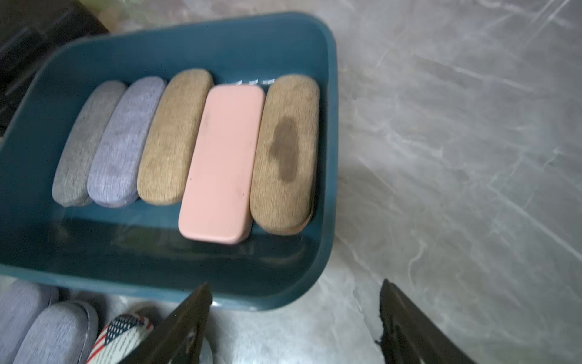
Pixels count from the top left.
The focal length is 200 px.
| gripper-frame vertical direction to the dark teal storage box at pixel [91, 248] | down |
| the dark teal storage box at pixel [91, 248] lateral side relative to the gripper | left |
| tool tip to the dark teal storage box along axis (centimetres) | 11.7 |
